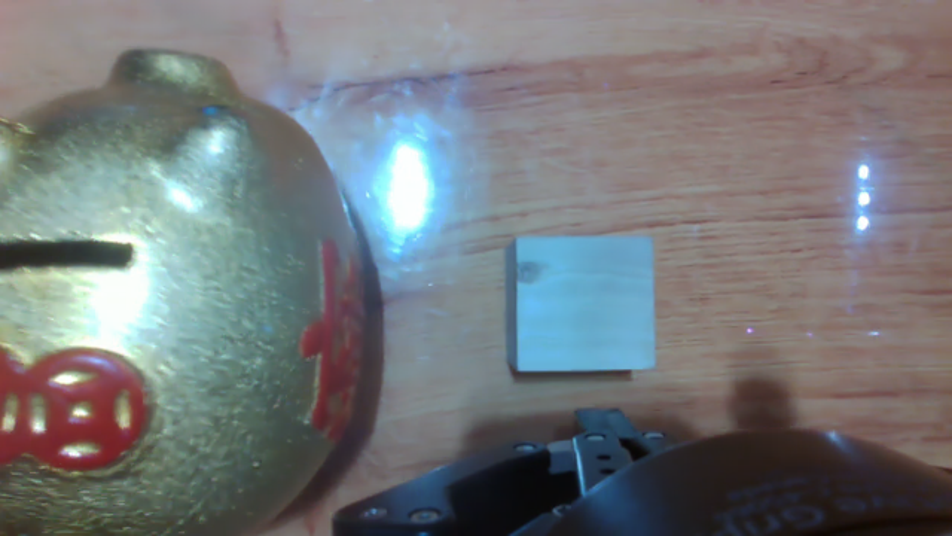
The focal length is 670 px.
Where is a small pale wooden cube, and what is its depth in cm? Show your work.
Location: (585, 302)
Endpoints: (580, 235), (580, 371)
Span in the image = 371 - 235 = 136 px
Real span ≈ 4.8 cm
Depth = focal length * real span / span in the image = 670 * 4.8 / 136 = 23.6 cm
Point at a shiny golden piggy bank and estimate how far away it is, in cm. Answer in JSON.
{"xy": [164, 298], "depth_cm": 16.6}
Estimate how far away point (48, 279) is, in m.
0.161
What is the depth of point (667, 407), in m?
0.291
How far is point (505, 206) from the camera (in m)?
0.291
